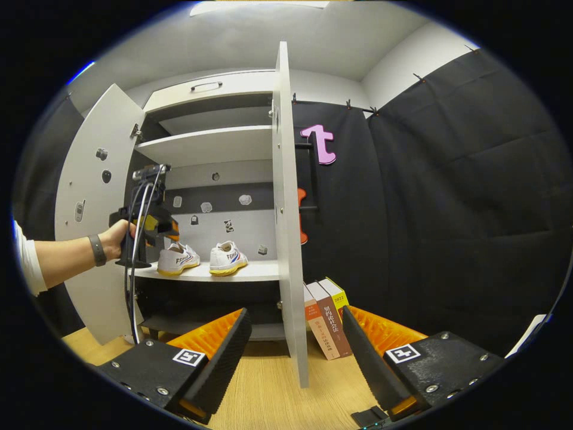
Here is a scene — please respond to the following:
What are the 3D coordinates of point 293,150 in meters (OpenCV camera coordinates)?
(0.008, -0.086, 0.214)

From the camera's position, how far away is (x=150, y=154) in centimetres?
52.2

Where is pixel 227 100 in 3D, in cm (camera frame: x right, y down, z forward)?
(-19.6, -42.7, 49.8)

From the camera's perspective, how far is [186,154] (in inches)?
23.77

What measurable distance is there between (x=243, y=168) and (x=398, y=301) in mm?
1081

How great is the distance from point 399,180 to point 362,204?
0.838ft

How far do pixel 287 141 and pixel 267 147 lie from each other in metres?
0.471

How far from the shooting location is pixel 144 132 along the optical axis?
46.7 cm

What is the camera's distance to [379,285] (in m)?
0.859

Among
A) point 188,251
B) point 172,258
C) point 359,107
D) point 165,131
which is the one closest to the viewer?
point 172,258

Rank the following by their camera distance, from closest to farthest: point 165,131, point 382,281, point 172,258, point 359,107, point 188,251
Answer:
point 172,258, point 188,251, point 165,131, point 382,281, point 359,107

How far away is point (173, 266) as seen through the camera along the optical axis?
0.420 metres

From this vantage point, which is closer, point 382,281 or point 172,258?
point 172,258

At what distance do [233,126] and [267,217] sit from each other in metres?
0.463

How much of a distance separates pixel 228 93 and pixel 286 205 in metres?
0.517

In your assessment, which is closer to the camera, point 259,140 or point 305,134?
point 259,140

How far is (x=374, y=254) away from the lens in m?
0.877

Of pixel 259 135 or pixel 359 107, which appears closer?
pixel 259 135

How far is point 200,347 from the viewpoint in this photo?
0.259 ft

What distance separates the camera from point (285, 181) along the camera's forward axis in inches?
8.25

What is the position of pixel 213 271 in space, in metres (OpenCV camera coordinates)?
(-0.187, 0.161, 0.441)

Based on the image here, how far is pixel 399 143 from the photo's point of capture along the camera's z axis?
0.837 m

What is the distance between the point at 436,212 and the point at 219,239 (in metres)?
0.946
